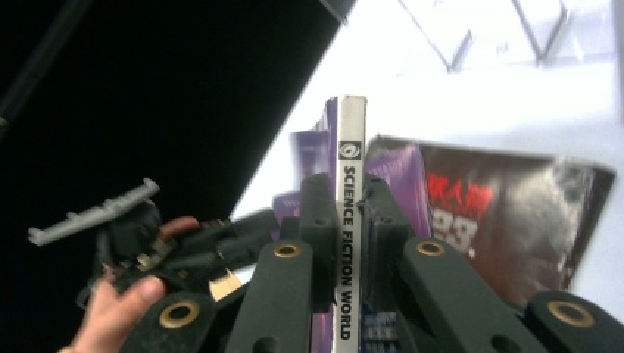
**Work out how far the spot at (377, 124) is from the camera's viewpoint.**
I'd estimate 14.3 inches.

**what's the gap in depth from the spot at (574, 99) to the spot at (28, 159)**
29.1 inches more distance.

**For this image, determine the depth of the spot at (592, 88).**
8.5 inches, roughly.

